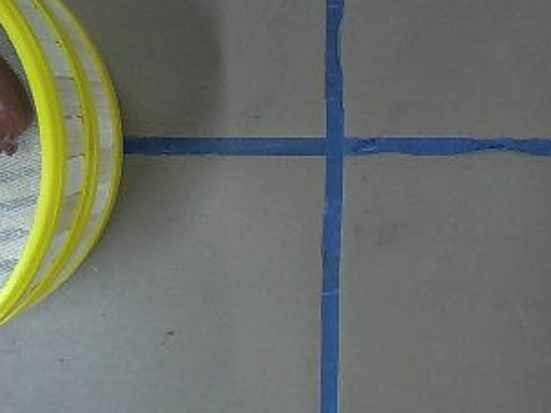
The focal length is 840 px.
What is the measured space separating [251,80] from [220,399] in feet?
0.61

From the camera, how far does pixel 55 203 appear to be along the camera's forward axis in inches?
14.25

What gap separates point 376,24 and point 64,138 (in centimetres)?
19.0

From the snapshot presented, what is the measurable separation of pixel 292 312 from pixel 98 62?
0.579 ft

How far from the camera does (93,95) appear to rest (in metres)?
0.42

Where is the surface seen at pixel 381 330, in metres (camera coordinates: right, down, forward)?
(0.061, 0.072, 0.485)

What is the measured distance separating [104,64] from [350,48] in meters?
0.14

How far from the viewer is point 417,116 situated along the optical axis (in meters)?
0.47

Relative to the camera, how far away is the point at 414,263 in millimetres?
480

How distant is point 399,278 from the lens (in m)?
0.48

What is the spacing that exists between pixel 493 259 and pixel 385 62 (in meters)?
0.13

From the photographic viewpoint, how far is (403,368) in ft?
1.60

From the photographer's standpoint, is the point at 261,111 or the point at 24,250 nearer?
the point at 24,250

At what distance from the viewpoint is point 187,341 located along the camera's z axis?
0.49 metres

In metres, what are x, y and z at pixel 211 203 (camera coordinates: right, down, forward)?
(-0.037, -0.001, 0.480)

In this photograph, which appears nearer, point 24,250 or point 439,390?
point 24,250

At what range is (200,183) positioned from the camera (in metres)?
0.48

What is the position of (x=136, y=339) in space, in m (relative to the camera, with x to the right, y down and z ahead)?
(-0.081, 0.078, 0.491)

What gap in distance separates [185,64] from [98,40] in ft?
0.16

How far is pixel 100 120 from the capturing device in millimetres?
433
